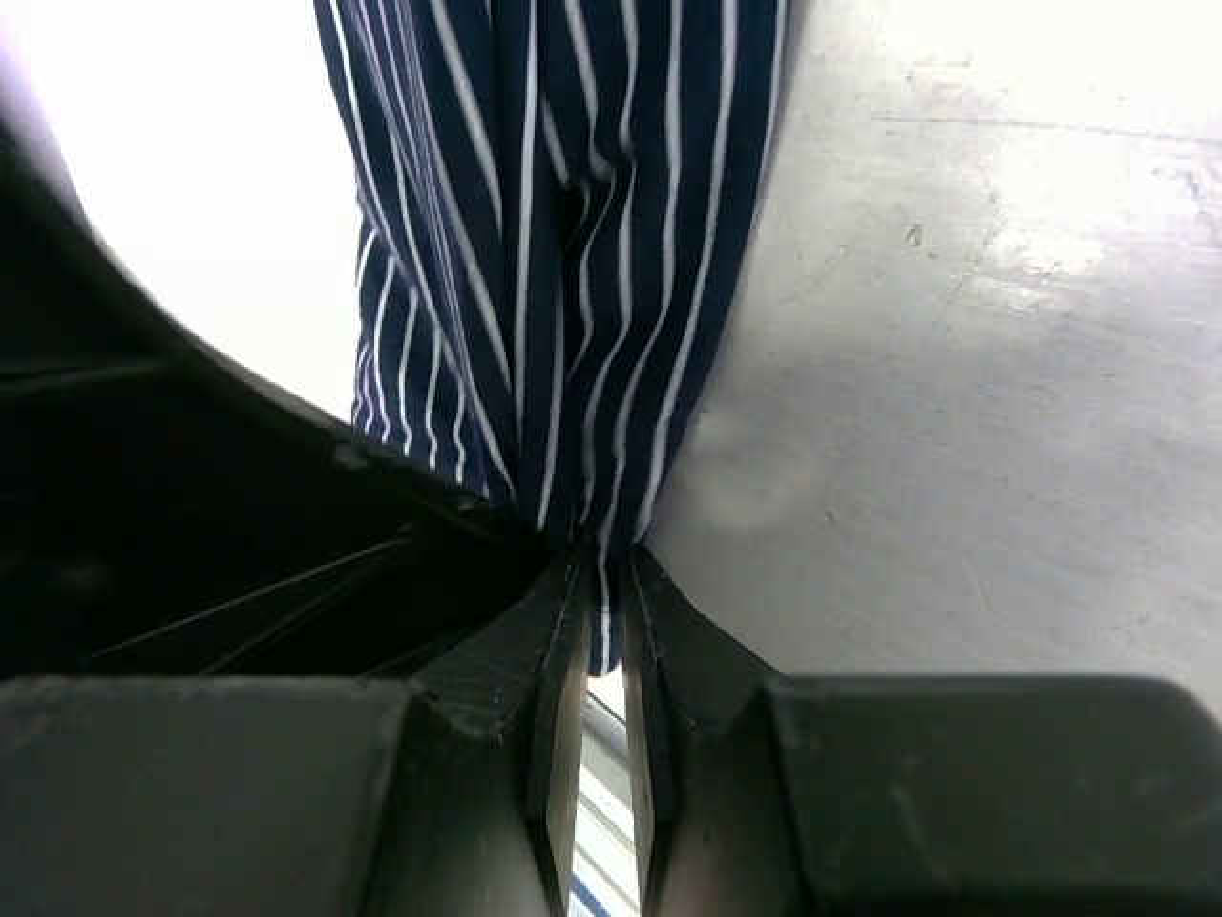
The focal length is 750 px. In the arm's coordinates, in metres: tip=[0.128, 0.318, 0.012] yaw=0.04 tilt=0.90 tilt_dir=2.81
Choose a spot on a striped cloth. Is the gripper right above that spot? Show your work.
Striped cloth: pixel (562, 153)
Going straight down, the gripper lands at: (592, 550)
Offset right in the picture ~ -0.001 m
Offset up in the picture ~ 0.075 m
Picture right, in the arm's axes = (cos(yaw), sin(yaw)) = (cos(0.04), sin(0.04)) = (0.999, 0.040)
Picture up, in the arm's axes = (-sin(yaw), cos(yaw)) = (-0.040, 0.999)
Move = offset right * picture right + offset up * picture up = -0.001 * (0.999, 0.040) + 0.075 * (-0.040, 0.999) = (-0.004, 0.075) m
Target = tip + move = (0.128, 0.318) + (-0.004, 0.075) = (0.124, 0.393) m
Distance to move = sqrt((-0.004)**2 + 0.075**2) = 0.075 m
Lined up (within 0.02 m)? 0.075 >= 0.02, so no
